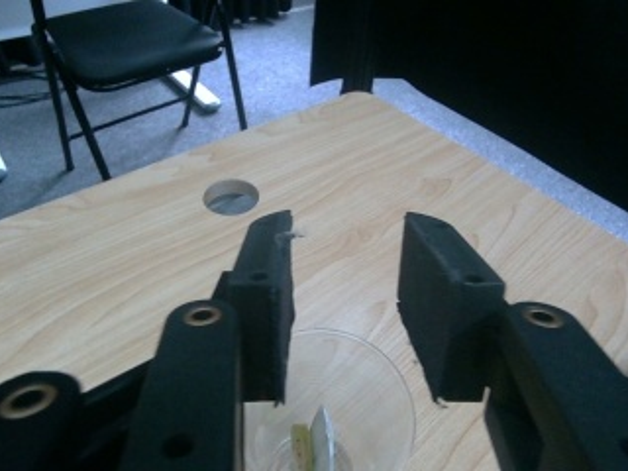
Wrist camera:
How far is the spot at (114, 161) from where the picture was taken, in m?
1.31
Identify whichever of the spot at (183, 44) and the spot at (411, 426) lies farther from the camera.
spot at (183, 44)
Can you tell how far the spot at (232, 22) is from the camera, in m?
2.10
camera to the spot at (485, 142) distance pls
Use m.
1.49
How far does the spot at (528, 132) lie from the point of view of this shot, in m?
1.22
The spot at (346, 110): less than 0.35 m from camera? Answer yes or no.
No.
